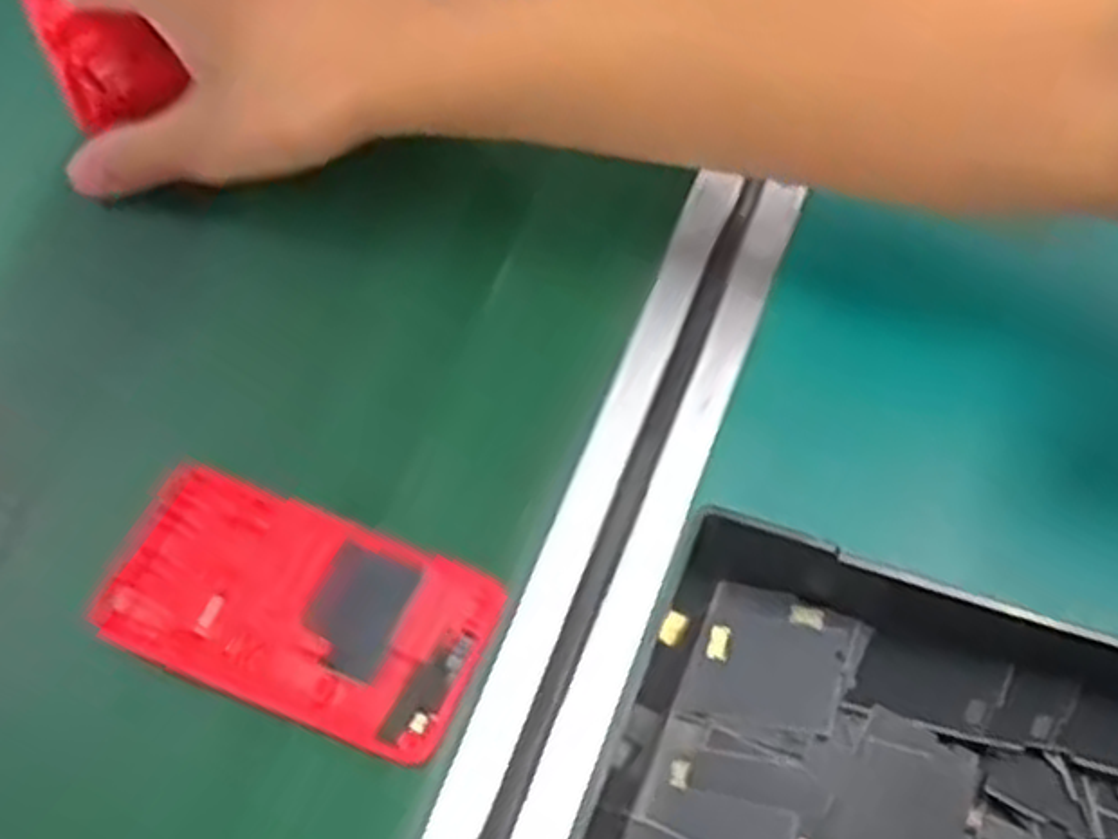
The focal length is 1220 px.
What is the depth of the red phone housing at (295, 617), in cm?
38.3
